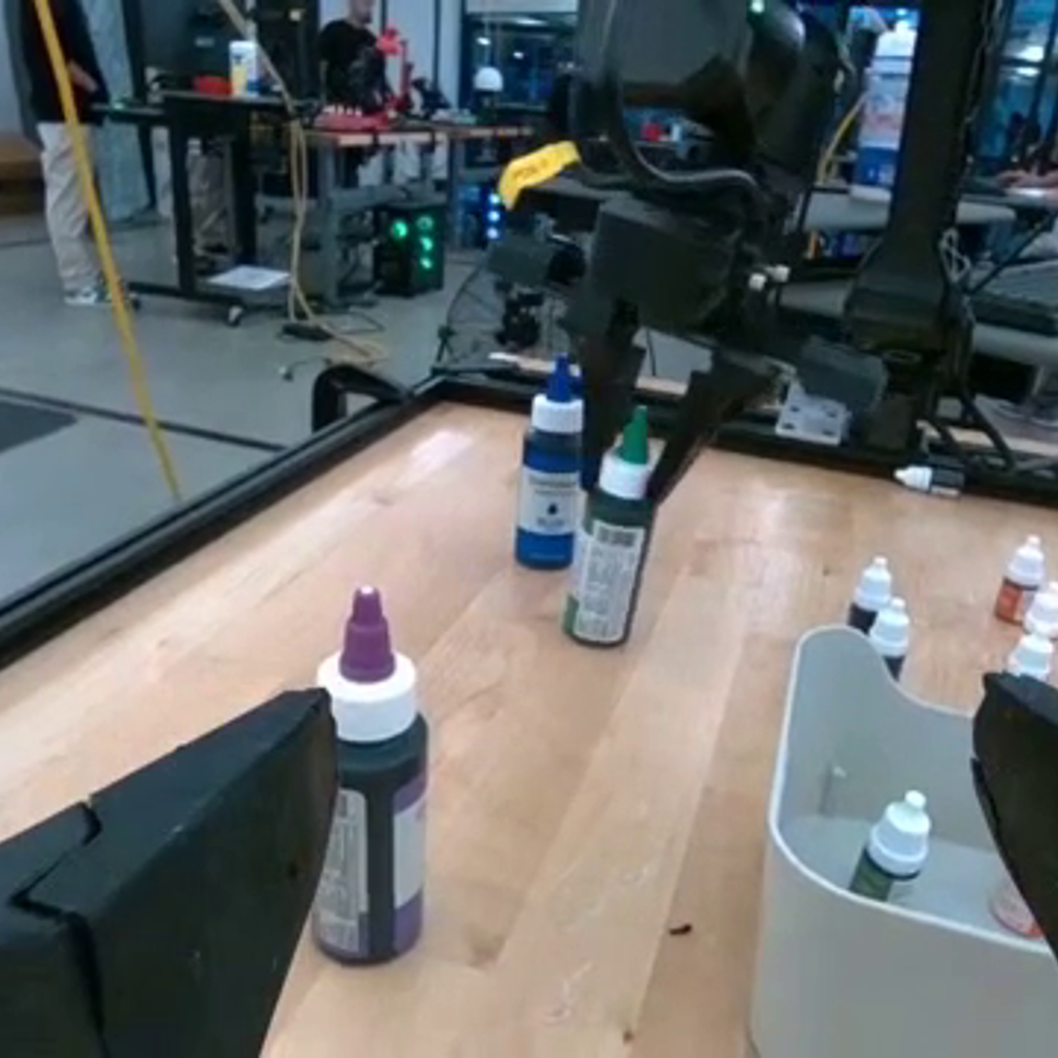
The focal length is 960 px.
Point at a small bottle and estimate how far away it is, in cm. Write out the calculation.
Location: (548, 459)
Endpoints: (544, 569), (559, 358)
Size in pixels = √((559 - 544)² + (569 - 358)²) = 212 px
Physical size ≈ 11.2 cm
Depth = focal length × physical size / size in pixels = 960 × 11.2 / 212 = 50.7 cm
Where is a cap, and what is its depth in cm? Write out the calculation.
Location: (900, 833)
Endpoints: (900, 800), (900, 877)
Size in pixels = 877 - 800 = 77 px
Physical size ≈ 2.2 cm
Depth = focal length × physical size / size in pixels = 960 × 2.2 / 77 = 27.4 cm
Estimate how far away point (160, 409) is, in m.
2.75
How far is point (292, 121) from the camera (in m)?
3.36
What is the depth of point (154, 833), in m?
0.07
